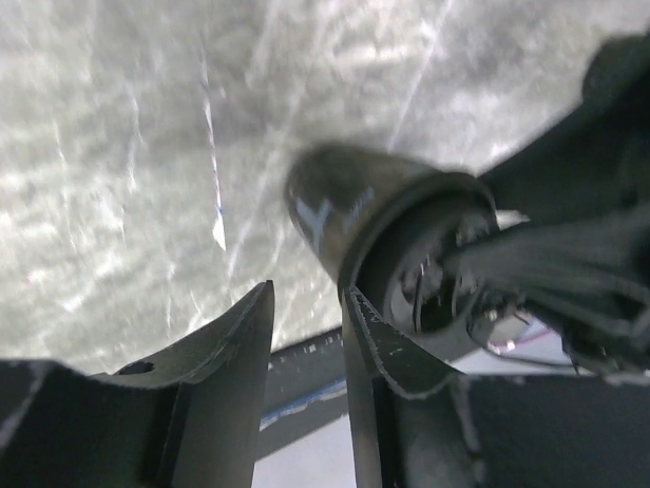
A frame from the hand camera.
How much distance separates the camera from pixel (70, 108)?
A) 25.5 inches
B) 3.6 inches
C) 6.9 inches
D) 13.2 inches
=> C)
Measured from the camera, is pixel (145, 97) farther than pixel (327, 284)?
A) No
B) Yes
=> A)
please estimate depth for pixel (80, 219)
A) 13.0 inches
B) 21.7 inches
C) 36.1 inches
D) 7.8 inches
=> D)
How far into the scene is pixel (281, 133), counting from the camera?
A) 1.9 inches
B) 5.4 inches
C) 9.1 inches
D) 3.2 inches
=> C)
Range to pixel (185, 57)?
A) 10.4 inches
B) 7.4 inches
=> B)
How far is pixel (239, 109) from where the picture was taken?
A) 4.3 inches
B) 8.3 inches
=> B)
how far between pixel (80, 219) and pixel (185, 57)
A) 3.6 inches
B) 2.6 inches
=> A)
